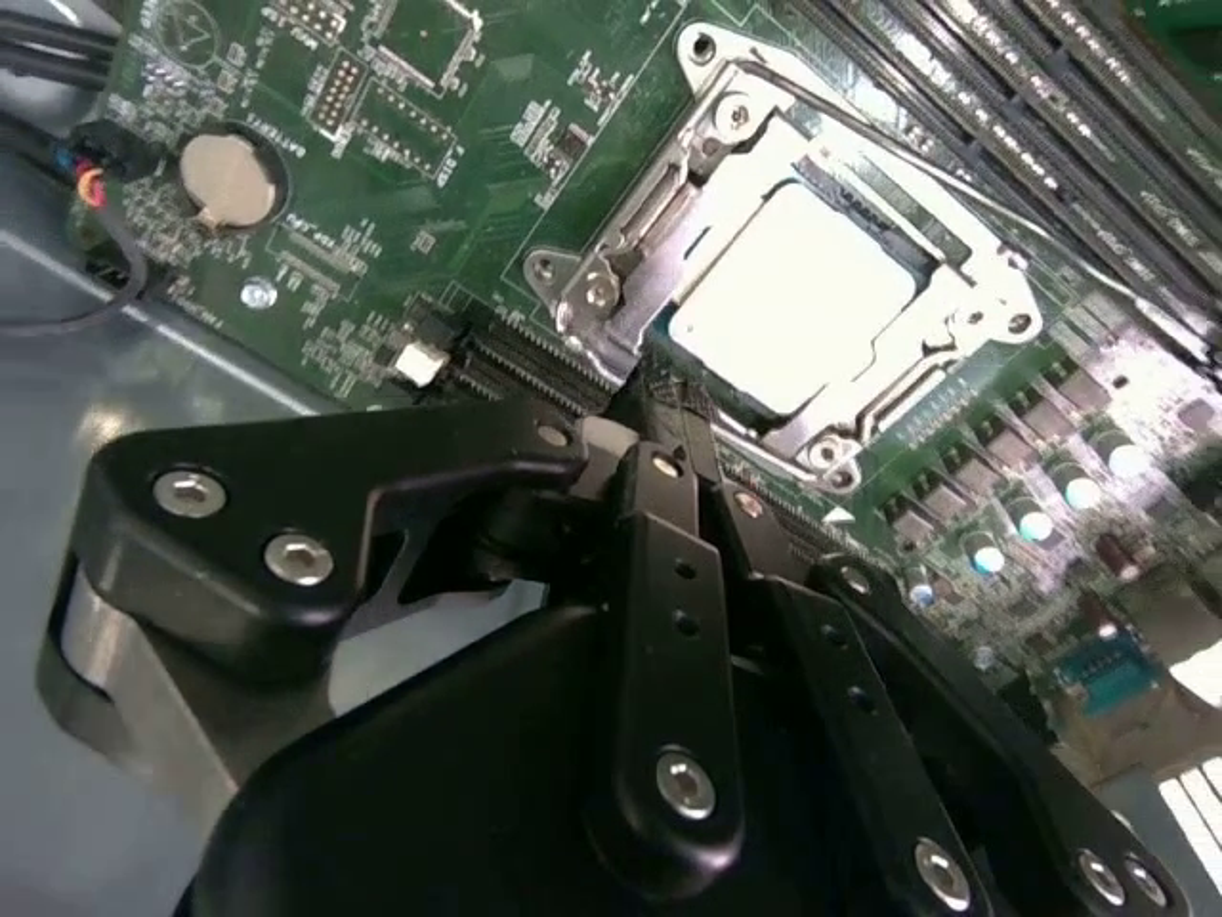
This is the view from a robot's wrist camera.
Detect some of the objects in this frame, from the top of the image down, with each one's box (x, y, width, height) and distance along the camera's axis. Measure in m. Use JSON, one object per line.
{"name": "black memory slot", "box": [913, 0, 309, 294], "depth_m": 0.140}
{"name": "black memory slot", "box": [886, 0, 326, 311], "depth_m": 0.158}
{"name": "black memory slot", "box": [792, 0, 390, 313], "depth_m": 0.152}
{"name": "black memory slot", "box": [1023, 0, 199, 197], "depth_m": 0.140}
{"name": "green motherboard", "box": [103, 0, 1119, 676], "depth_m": 0.160}
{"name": "silver capacitor", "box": [1090, 430, 61, 48], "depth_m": 0.181}
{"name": "silver capacitor", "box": [903, 564, 33, 45], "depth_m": 0.207}

